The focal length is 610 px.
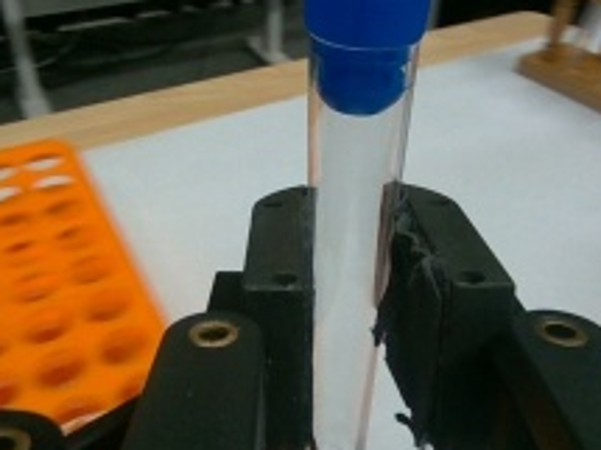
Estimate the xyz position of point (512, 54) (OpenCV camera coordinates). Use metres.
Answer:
(0.197, -0.159, 0.563)

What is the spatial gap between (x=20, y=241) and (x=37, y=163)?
0.213 feet

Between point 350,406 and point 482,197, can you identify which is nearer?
point 350,406

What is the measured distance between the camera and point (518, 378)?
0.219ft

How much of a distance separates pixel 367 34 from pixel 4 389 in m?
0.189

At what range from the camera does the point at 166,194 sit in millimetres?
366

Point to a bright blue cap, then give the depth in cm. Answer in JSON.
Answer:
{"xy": [370, 9], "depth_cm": 5.9}

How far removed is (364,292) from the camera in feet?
0.278

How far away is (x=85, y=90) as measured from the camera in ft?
5.774

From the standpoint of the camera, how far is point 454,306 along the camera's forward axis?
0.074 metres

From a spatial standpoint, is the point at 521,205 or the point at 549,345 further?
the point at 521,205

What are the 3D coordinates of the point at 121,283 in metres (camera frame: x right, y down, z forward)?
(-0.071, 0.023, 0.239)

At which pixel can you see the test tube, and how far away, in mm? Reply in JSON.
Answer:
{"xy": [350, 219], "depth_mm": 77}

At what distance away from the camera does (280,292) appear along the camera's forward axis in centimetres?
7.6

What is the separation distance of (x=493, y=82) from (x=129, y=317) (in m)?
0.395

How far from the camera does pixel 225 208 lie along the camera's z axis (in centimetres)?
35.8

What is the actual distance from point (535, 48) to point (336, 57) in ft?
1.888

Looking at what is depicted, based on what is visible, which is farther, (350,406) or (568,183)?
(568,183)

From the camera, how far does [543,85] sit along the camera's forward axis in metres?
0.511
